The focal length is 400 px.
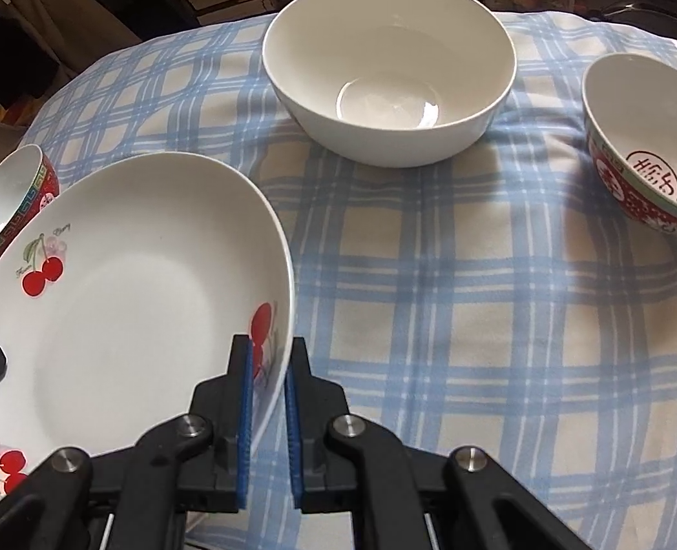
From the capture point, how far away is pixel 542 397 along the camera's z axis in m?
0.158

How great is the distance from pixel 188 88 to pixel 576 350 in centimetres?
31.1

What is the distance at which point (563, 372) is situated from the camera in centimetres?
15.9

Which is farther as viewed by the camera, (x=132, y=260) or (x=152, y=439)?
(x=132, y=260)

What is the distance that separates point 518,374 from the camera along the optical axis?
0.163 m

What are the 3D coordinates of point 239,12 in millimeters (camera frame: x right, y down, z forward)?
(-216, -641, 799)

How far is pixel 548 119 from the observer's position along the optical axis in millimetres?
200

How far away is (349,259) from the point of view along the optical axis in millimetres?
194

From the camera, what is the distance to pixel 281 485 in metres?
0.173

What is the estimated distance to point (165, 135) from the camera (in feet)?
0.855

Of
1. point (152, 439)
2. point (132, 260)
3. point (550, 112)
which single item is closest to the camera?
point (152, 439)

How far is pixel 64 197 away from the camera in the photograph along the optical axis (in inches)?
6.26

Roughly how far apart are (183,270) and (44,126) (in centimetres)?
40.1

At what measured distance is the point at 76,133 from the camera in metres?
0.306

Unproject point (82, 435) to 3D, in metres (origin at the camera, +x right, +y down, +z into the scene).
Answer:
(-0.104, 0.071, 0.133)

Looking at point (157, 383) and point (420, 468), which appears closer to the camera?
point (420, 468)

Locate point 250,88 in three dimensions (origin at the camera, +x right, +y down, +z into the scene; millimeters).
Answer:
(-59, -132, 254)

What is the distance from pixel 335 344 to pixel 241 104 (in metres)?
0.174

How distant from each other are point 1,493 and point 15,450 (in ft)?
0.080

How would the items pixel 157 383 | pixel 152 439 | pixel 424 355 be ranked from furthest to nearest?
1. pixel 424 355
2. pixel 157 383
3. pixel 152 439

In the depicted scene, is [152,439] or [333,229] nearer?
[152,439]

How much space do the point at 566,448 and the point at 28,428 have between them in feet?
0.803

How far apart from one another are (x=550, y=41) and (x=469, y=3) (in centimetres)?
8.8
